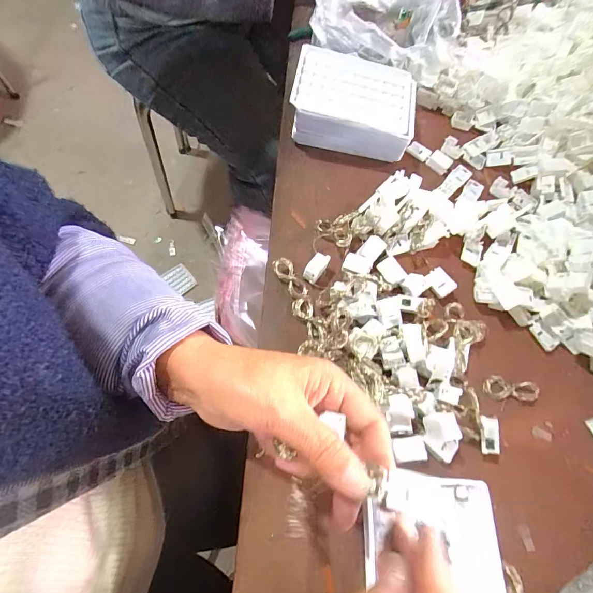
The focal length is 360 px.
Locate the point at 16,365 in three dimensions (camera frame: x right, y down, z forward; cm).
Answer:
(-14.3, 3.5, 18.2)

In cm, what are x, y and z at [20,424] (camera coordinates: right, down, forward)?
(-14.9, 6.9, 19.1)

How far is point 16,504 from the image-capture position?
0.204 m

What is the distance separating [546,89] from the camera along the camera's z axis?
454mm

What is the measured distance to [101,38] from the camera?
0.678m

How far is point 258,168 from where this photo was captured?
71.0cm

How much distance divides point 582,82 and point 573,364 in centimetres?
35.6

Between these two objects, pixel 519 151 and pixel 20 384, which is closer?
pixel 20 384

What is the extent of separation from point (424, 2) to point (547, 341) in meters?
0.484

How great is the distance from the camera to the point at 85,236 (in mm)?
315

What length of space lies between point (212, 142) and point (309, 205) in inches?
17.22

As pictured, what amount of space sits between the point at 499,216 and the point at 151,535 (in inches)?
19.80

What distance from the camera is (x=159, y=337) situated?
0.237m

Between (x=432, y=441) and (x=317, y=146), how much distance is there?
1.107ft

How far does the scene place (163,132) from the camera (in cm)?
132.9

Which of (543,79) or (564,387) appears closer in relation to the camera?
(564,387)

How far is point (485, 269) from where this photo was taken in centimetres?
36.5

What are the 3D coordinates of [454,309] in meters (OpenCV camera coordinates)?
(0.157, 0.013, 0.355)

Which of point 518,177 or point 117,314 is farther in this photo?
point 518,177

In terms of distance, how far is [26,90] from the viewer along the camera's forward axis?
1.736 meters

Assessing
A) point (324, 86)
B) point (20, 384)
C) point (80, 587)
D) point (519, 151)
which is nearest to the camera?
point (20, 384)

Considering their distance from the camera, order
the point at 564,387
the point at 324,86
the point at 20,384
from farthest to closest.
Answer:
1. the point at 324,86
2. the point at 564,387
3. the point at 20,384

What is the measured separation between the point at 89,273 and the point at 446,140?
0.431 metres
